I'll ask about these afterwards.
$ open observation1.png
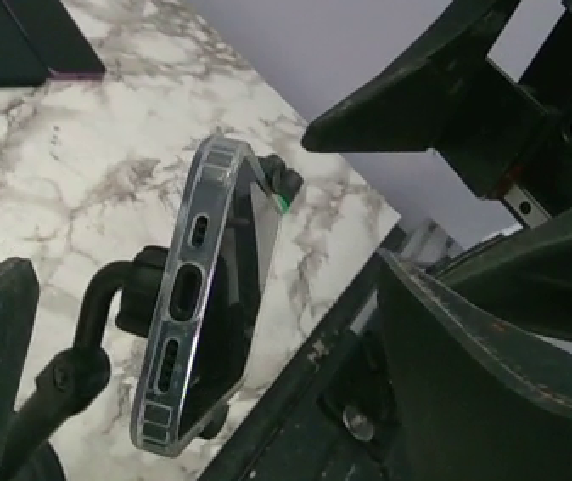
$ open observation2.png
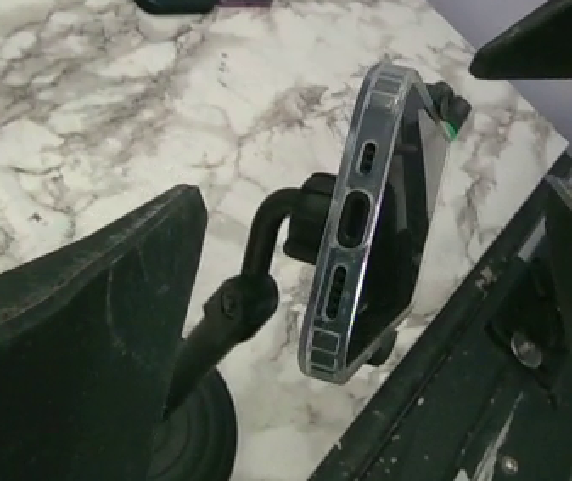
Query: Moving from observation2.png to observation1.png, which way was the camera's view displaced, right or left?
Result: right
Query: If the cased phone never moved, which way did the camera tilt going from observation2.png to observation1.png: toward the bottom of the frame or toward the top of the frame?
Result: toward the top of the frame
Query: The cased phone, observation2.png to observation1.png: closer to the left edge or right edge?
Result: left edge
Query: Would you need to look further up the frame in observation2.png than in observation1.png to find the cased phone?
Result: yes
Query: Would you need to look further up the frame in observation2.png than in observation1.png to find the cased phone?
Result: yes
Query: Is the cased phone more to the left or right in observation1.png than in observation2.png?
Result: left
